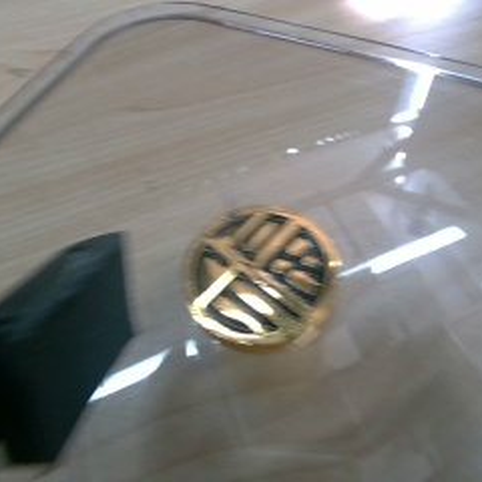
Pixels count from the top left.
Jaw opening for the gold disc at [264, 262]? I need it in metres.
0.031 metres
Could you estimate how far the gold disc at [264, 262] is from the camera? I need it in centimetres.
9.3 centimetres
